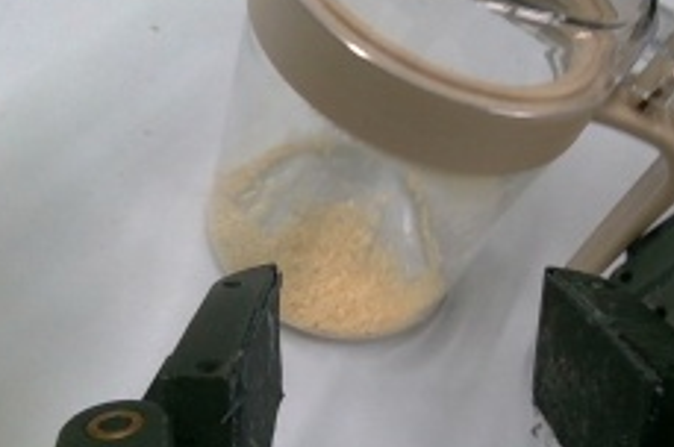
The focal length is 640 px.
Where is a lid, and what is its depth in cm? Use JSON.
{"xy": [487, 107], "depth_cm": 11.0}
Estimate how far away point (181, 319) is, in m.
0.175
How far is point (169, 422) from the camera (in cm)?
7.2
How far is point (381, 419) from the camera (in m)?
0.179
